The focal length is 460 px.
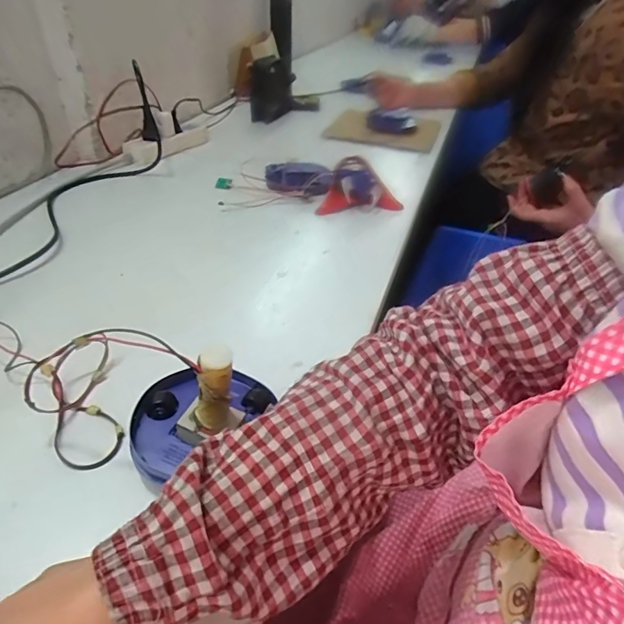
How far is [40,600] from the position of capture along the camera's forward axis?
21.9 centimetres

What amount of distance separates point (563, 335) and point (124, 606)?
0.251m

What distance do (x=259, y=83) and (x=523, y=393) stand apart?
912 millimetres

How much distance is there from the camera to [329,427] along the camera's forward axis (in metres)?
0.266

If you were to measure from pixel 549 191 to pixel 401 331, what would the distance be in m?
0.656

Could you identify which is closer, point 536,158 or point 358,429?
point 358,429

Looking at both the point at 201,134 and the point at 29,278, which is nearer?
the point at 29,278

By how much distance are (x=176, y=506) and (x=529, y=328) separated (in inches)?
8.24

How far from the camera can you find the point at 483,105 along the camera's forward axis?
115.4 centimetres

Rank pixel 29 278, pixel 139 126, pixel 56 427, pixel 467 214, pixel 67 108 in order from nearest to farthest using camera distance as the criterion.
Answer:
pixel 56 427 → pixel 29 278 → pixel 67 108 → pixel 139 126 → pixel 467 214

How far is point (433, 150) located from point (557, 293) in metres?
0.712

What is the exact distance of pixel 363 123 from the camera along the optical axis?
3.409 ft

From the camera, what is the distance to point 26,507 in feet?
1.063

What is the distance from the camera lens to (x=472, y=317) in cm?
26.8

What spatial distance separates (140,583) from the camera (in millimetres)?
210

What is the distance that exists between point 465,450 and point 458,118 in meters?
1.046

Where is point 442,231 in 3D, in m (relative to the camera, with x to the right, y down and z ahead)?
(0.262, -0.162, 0.934)

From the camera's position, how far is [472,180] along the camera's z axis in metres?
1.213

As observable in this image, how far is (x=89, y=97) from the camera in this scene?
29.43 inches

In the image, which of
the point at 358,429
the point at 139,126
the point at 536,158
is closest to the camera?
the point at 358,429

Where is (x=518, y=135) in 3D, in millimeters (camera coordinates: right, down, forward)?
(444, -378, 996)

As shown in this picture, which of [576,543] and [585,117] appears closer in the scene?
[576,543]

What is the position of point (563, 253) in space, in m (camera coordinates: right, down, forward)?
(0.141, -0.033, 0.260)
